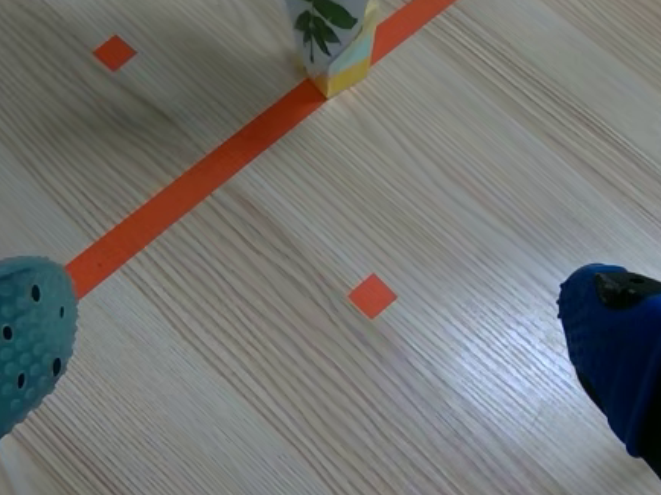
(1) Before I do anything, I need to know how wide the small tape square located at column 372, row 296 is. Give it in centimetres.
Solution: 2.1 cm
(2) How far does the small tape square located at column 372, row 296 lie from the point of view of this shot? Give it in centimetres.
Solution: 32.9 cm
